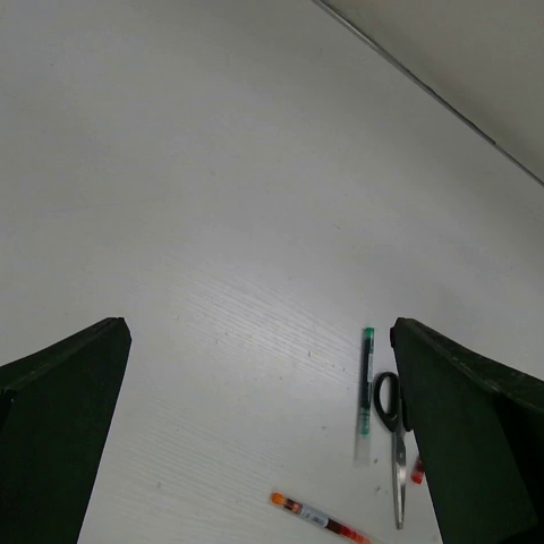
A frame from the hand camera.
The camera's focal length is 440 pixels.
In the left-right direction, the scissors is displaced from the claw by 5.1 in to the right.
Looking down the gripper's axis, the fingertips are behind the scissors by 3.9 in.
